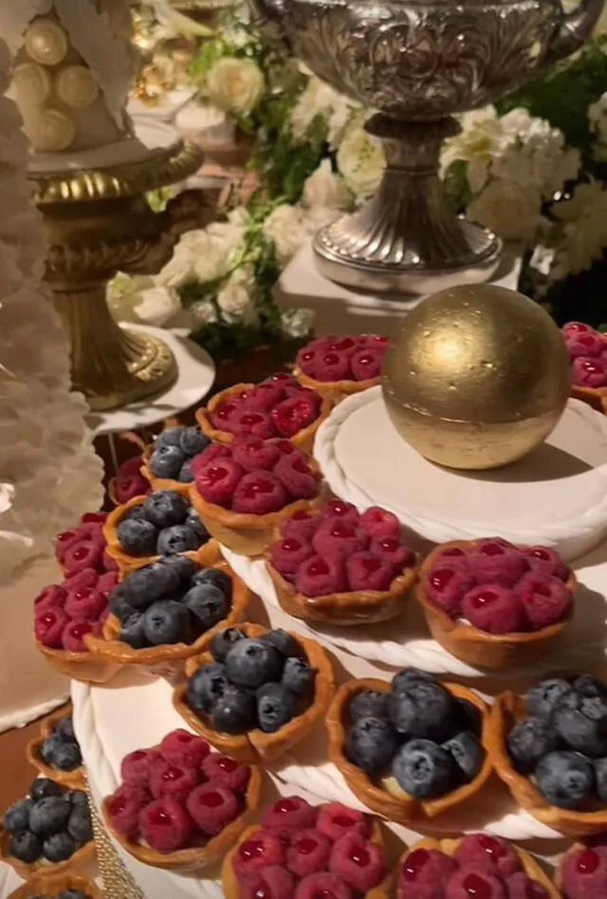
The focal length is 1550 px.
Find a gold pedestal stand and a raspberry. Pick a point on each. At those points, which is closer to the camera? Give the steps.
Gold pedestal stand: at (108, 247), depth ≈ 95.8 cm
Raspberry: at (487, 854), depth ≈ 58.0 cm
Depths: 58.0 < 95.8
Closer to the camera: raspberry
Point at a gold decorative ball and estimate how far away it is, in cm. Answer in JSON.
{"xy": [476, 377], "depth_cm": 64.5}
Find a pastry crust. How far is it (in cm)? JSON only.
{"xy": [175, 651], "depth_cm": 64.5}
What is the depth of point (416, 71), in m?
0.993
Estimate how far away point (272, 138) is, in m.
1.318
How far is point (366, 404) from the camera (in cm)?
74.4
